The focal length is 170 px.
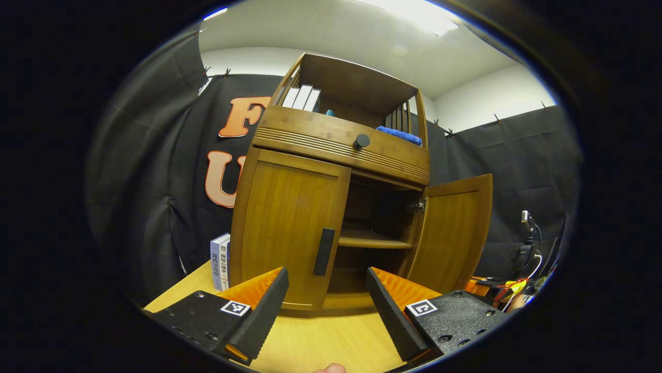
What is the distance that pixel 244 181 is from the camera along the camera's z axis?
0.366 meters

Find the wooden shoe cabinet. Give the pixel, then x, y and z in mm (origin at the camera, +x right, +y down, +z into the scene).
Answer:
[331,155], at (6, -96, 414)

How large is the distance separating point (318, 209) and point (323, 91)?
75.6 centimetres

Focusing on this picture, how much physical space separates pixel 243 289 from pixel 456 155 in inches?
56.87

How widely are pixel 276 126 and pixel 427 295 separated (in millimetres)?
468

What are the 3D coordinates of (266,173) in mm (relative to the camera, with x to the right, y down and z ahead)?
(-152, -41, 381)

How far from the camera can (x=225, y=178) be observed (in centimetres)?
73.0

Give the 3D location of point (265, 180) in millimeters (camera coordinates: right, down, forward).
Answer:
(-154, -24, 379)

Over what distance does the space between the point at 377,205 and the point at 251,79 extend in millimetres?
1208

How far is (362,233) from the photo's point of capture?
0.606 m

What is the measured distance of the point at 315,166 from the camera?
405 mm

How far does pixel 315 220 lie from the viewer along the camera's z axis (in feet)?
1.318

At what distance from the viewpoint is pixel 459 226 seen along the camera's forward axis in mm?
324

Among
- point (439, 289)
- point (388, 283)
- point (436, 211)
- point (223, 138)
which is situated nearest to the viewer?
point (388, 283)

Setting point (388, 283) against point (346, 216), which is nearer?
point (388, 283)

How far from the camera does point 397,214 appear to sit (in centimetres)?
59.3

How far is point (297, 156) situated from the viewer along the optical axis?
0.407m

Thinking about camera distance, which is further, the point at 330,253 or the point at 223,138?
the point at 223,138

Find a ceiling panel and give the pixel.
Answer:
(419, 13)
